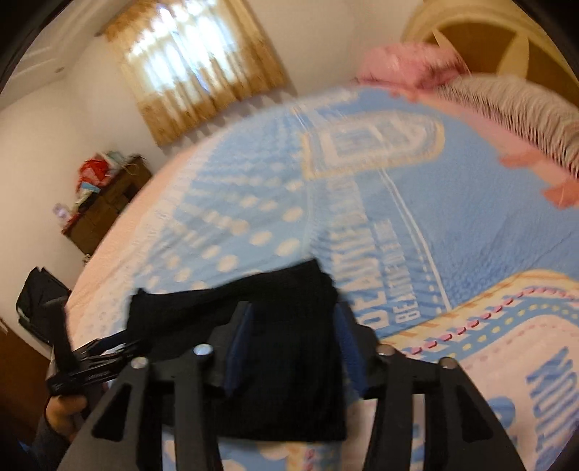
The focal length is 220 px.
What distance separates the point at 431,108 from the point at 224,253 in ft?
2.093

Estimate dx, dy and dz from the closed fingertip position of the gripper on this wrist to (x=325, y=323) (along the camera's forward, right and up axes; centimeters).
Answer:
(4.1, 2.6, -2.3)

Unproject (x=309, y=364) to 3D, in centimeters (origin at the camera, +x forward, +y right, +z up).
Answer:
(14.9, 1.3, -8.5)

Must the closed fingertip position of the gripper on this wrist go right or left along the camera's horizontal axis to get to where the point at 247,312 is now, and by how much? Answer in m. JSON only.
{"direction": "left", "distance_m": 0.023}

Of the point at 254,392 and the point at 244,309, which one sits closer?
the point at 244,309

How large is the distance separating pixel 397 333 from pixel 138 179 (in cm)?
277.5

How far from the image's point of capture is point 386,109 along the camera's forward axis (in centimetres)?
51.4

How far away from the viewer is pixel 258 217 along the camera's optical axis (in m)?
0.349

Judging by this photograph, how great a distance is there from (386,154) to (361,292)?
0.280 meters

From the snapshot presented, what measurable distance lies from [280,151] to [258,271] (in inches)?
14.76

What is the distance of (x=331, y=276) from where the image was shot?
0.713 ft

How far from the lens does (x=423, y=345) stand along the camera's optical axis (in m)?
0.132

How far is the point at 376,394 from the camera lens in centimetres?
6.1

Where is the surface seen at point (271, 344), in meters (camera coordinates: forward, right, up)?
(0.167, -0.017, -0.077)

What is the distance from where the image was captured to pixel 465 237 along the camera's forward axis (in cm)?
17.1

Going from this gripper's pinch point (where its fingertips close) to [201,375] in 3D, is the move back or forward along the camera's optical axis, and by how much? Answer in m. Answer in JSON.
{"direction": "back", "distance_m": 0.069}

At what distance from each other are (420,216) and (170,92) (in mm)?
2509

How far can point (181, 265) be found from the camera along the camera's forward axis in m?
0.343

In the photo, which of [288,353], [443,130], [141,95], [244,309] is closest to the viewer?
[244,309]

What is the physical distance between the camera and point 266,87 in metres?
1.681

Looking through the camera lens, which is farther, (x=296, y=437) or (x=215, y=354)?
(x=296, y=437)

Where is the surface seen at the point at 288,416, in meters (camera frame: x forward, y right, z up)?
(0.121, -0.002, -0.114)

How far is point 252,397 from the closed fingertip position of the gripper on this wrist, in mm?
78

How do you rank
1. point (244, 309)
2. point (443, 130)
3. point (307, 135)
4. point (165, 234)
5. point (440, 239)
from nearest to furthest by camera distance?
point (244, 309), point (440, 239), point (443, 130), point (165, 234), point (307, 135)

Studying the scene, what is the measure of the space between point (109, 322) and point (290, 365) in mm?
411

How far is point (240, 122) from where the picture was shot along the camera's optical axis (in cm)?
122.3

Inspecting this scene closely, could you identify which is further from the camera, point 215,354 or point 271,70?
point 271,70
